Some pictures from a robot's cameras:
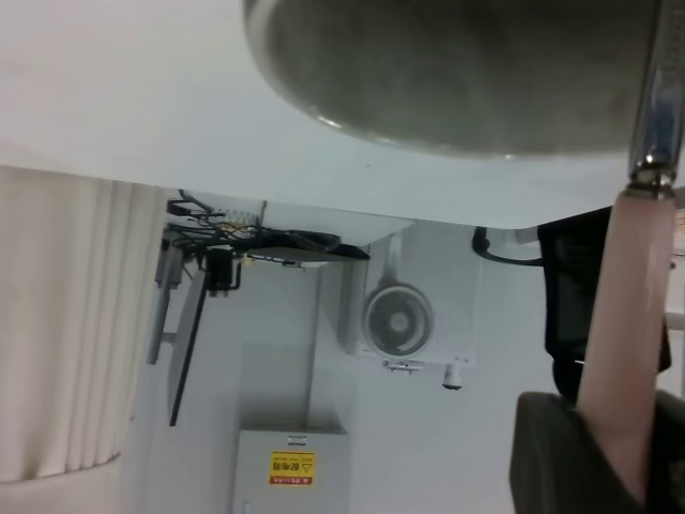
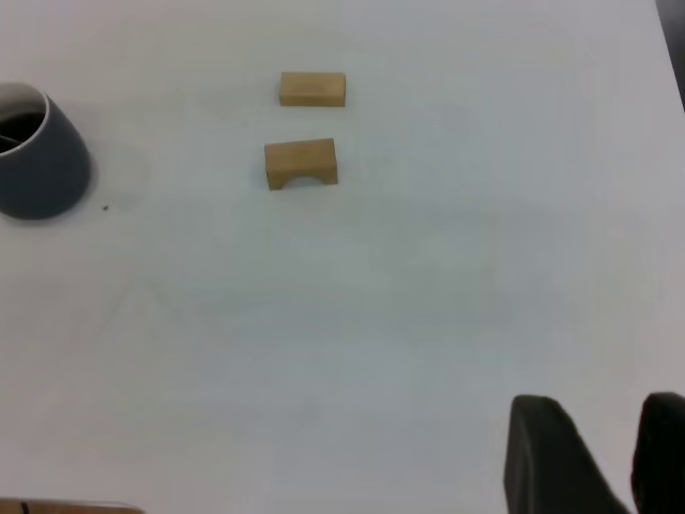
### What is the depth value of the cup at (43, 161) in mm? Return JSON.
{"result_mm": 520}

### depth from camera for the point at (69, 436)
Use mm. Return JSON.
{"result_mm": 475}

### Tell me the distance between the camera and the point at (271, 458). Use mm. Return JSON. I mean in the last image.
{"result_mm": 467}

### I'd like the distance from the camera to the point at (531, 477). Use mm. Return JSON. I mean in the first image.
{"result_mm": 111}

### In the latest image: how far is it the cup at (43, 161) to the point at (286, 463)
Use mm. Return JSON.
{"result_mm": 302}

